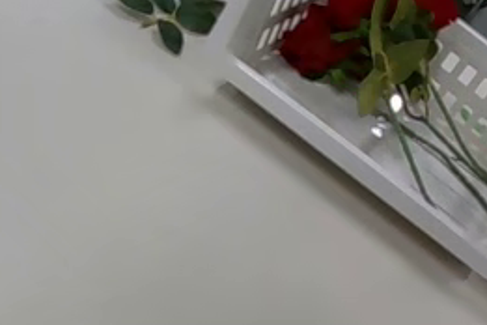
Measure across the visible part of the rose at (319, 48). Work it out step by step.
True size ≈ 5.8 cm
Edges: (297, 26), (337, 66)
Apparent size = √((337 − 297)² + (66 − 26)²) = 57 px
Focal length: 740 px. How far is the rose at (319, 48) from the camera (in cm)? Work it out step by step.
Distance = focal length × true size / apparent size = 740 × 5.8 / 57 = 75.3 cm
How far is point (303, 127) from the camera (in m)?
0.680
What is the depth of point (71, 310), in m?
0.461
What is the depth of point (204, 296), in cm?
52.3
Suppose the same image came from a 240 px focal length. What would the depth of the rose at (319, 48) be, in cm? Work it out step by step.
Distance = focal length × true size / apparent size = 240 × 5.8 / 57 = 24.4 cm
